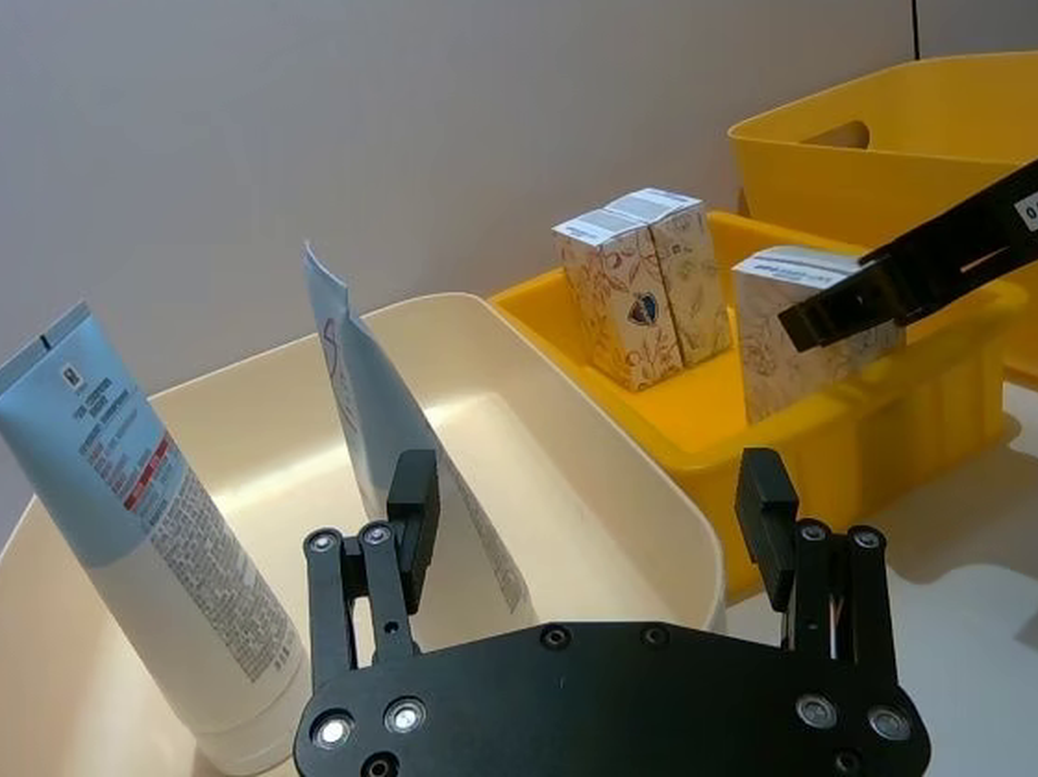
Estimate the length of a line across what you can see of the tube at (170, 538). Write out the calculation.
True size ≈ 4.7 cm
Opposite edges: (96, 587), (217, 508)
Size in pixels = √((217 - 96)² + (587 - 508)²) = 145 px
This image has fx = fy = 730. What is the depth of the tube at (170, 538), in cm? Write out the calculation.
Depth = focal length · true size / size in pixels = 730 · 4.7 / 145 = 23.7 cm
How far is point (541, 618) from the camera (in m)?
0.31
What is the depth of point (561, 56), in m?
0.46
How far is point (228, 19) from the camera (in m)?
0.39
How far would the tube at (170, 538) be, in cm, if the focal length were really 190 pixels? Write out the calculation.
Depth = focal length · true size / size in pixels = 190 · 4.7 / 145 = 6.2 cm
